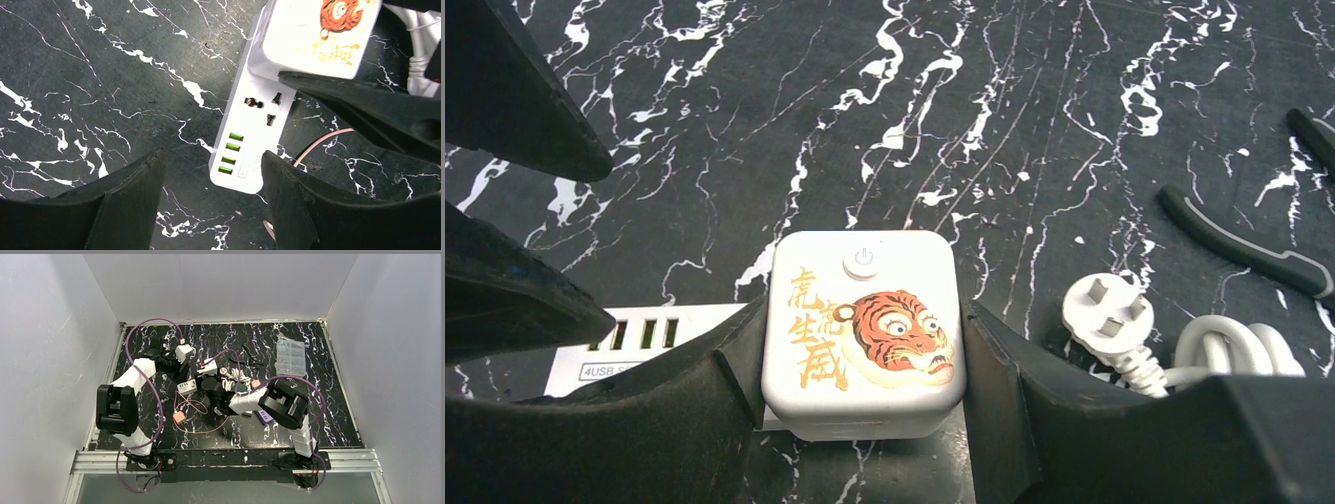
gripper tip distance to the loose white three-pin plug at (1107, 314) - 0.10 m
